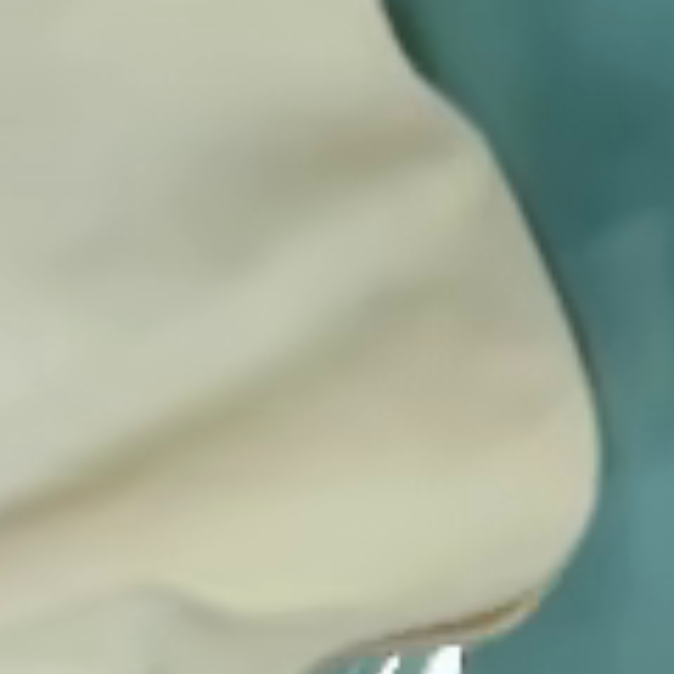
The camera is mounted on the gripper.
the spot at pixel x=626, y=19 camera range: 15.6 centimetres
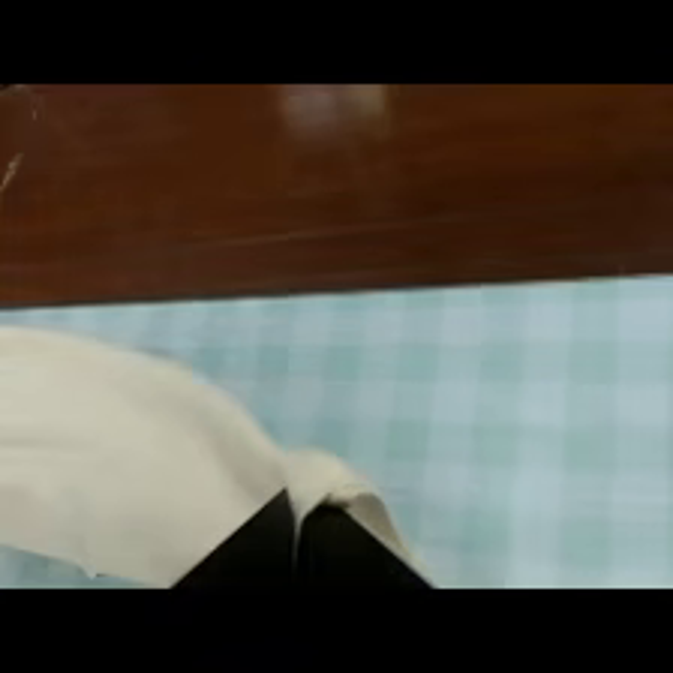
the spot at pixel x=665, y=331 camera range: 58.8 centimetres
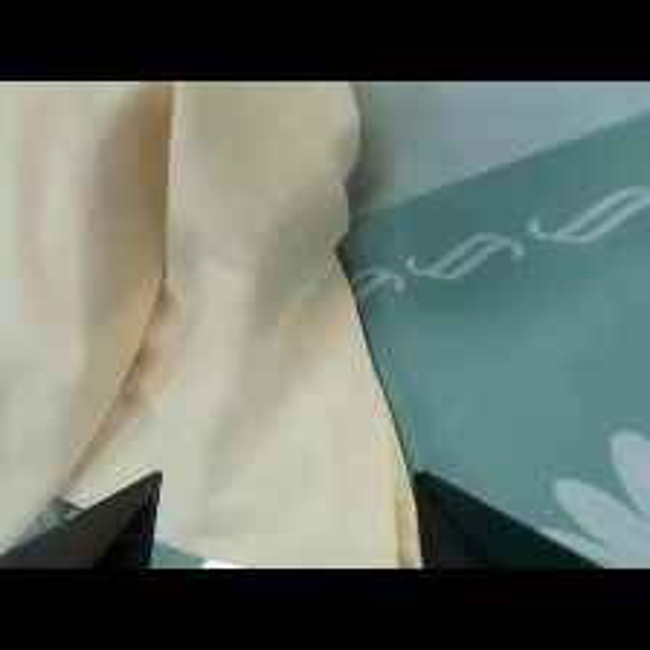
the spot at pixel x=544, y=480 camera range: 21.3 centimetres
